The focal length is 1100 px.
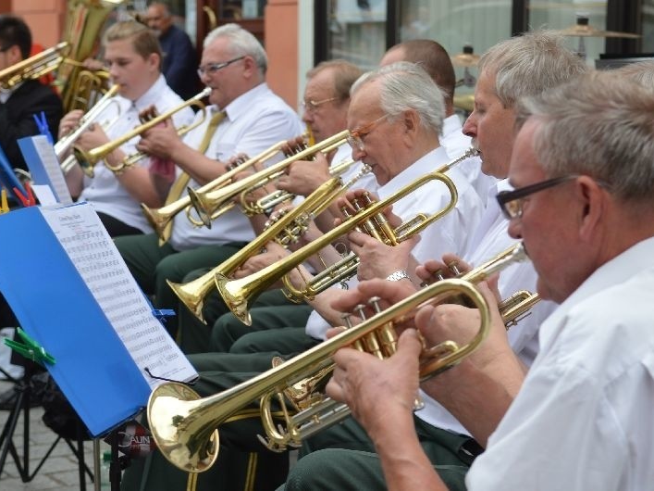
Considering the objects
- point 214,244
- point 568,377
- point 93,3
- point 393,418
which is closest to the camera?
point 568,377

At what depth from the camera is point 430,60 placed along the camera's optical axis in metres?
4.08

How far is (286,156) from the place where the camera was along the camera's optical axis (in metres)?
4.50

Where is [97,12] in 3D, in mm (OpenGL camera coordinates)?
(-1418, 1438, -6758)

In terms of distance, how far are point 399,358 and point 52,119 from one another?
191 inches

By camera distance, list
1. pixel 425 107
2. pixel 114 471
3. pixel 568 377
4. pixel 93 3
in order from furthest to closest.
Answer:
pixel 93 3, pixel 425 107, pixel 114 471, pixel 568 377

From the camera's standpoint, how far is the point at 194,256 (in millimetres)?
4797

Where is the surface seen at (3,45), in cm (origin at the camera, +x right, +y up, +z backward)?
(-195, 120, -658)

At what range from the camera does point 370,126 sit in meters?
3.54

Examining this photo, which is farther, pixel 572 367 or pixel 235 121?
pixel 235 121

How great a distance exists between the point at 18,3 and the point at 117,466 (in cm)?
863

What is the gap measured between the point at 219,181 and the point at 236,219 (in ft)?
1.87

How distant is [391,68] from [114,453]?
169cm

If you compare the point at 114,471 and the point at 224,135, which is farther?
the point at 224,135

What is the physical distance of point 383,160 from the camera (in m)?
3.55

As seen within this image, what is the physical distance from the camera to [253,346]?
3.71m

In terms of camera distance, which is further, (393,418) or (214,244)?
(214,244)

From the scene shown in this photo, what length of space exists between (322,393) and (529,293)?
50cm

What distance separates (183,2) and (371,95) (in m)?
5.94

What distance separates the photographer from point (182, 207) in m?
4.74

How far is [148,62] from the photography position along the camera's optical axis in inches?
235

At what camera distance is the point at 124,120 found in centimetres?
594

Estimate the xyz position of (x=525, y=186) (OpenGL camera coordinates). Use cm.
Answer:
(30, 9, -168)
